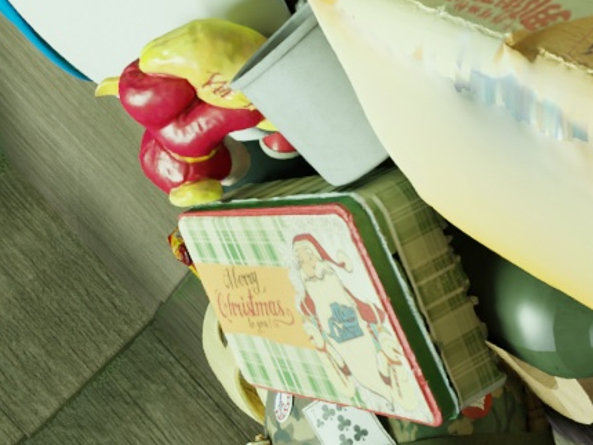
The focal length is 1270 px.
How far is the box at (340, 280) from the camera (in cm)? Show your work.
Edge pixels: (319, 177), (425, 425)
Physical size ~ 13.8 cm
Apparent size = sqrt((425 - 319)**2 + (425 - 177)**2) = 270 px
Distance from the camera = focal length * physical size / apparent size = 1270 * 13.8 / 270 = 64.9 cm
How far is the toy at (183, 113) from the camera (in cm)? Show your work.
Edge pixels: (127, 114), (263, 35)
Physical size ~ 8.2 cm
Apparent size = sqrt((263 - 127)**2 + (114 - 35)**2) = 157 px
Distance from the camera = focal length * physical size / apparent size = 1270 * 8.2 / 157 = 66.3 cm
